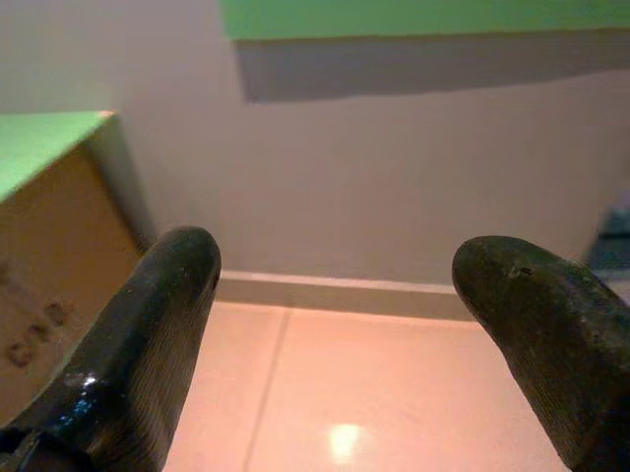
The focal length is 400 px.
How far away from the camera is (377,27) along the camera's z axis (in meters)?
0.516

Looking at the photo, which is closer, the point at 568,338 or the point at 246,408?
the point at 568,338

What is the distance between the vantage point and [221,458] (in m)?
0.735

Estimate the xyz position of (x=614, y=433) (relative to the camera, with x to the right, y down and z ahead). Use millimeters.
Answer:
(44, 29, 59)

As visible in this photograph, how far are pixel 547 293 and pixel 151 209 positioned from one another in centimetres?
88.5

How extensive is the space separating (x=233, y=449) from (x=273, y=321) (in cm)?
27.2

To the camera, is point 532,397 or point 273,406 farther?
point 273,406

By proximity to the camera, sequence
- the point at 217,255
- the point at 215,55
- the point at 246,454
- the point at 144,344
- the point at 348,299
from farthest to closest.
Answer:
the point at 348,299 > the point at 246,454 > the point at 215,55 > the point at 217,255 > the point at 144,344

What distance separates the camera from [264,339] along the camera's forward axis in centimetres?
88.3

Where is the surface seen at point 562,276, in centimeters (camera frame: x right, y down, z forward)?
(4.5, 0.8, 7.2)

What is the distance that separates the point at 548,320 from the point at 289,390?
801mm

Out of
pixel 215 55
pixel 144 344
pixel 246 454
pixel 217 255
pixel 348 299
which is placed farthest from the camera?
pixel 348 299

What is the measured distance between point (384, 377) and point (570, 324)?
0.797 m

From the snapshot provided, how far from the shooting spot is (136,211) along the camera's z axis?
34.34 inches

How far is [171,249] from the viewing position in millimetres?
86

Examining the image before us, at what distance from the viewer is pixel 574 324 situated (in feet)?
0.212

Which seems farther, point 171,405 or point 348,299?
point 348,299

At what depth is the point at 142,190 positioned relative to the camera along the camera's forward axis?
0.830 metres

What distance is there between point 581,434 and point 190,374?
0.233 feet

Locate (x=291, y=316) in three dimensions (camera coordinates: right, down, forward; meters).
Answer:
(-0.053, 0.191, 0.919)

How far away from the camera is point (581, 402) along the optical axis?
64mm

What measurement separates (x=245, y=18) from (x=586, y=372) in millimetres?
586

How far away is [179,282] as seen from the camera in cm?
7.7
